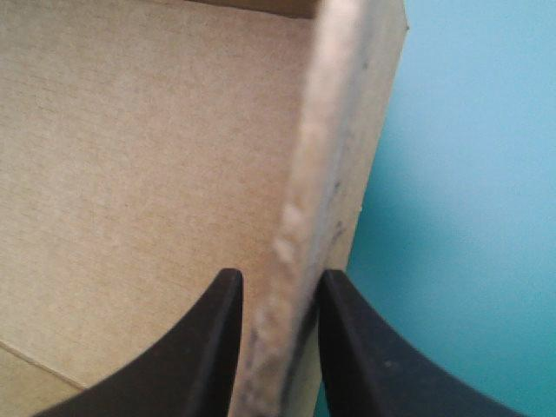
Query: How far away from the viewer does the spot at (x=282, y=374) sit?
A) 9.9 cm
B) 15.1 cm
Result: A)
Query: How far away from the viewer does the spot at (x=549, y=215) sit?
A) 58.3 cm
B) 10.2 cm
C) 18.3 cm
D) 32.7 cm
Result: C)
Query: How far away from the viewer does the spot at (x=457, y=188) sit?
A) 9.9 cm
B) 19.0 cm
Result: B)
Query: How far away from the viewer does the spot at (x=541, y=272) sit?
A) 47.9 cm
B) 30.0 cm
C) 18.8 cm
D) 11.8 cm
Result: C)
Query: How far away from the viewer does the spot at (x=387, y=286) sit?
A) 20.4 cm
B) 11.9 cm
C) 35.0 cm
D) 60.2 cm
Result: A)
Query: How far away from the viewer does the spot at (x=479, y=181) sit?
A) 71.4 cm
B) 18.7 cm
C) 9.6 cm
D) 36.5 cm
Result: B)
